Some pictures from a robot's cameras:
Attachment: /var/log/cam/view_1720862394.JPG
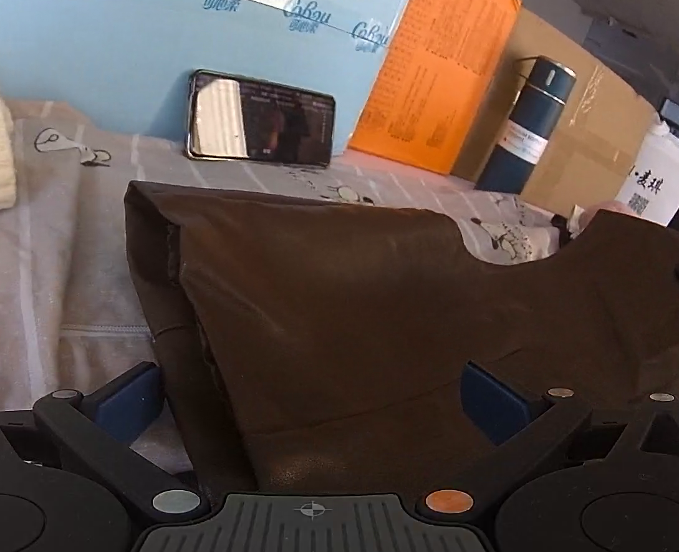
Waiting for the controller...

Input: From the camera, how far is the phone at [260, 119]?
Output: 389 mm
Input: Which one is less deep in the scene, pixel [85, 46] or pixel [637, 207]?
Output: Pixel [85, 46]
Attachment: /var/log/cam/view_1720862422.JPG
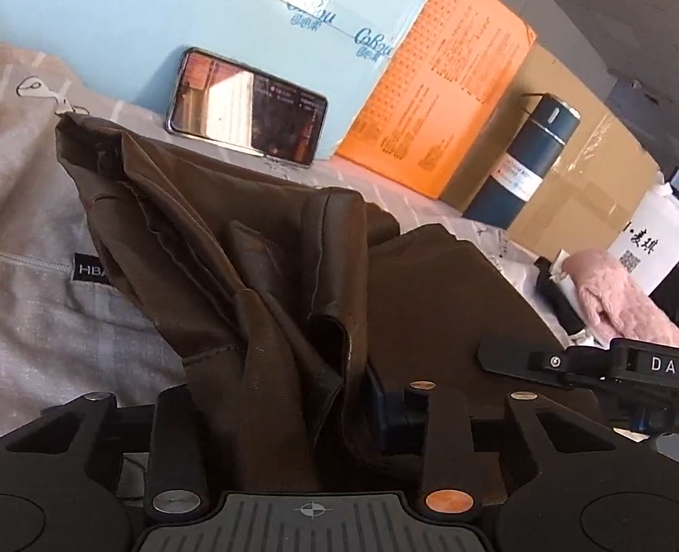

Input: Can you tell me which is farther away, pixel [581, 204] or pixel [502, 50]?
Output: Pixel [581, 204]
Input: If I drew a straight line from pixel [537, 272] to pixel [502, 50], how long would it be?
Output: 293 mm
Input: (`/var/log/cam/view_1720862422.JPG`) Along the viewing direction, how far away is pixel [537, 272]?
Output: 508 mm
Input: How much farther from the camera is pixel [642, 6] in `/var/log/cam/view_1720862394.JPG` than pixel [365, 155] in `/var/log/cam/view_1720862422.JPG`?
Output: 2912 mm
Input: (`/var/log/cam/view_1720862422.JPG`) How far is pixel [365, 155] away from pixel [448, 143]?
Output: 119 mm
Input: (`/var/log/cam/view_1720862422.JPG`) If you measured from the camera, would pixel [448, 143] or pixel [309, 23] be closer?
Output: Pixel [309, 23]
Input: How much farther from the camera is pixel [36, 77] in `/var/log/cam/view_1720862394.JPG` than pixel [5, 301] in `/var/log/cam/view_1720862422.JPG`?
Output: 127 mm
